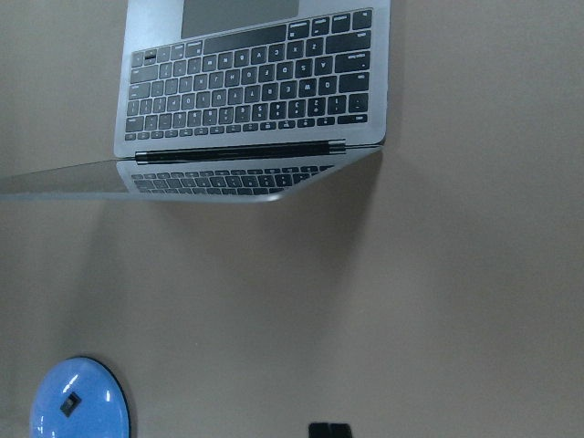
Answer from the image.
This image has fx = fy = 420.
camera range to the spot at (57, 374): 47 cm
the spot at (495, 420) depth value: 30 cm
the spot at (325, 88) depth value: 37 cm
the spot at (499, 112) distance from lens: 32 cm
